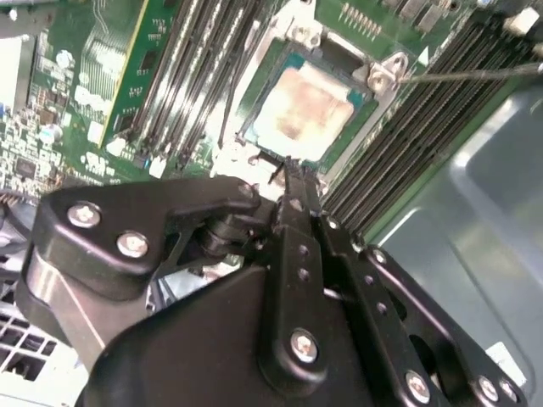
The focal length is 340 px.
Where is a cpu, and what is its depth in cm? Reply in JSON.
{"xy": [310, 111], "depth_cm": 17.7}
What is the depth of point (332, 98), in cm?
17.3
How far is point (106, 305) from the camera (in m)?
0.07
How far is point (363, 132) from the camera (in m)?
0.19
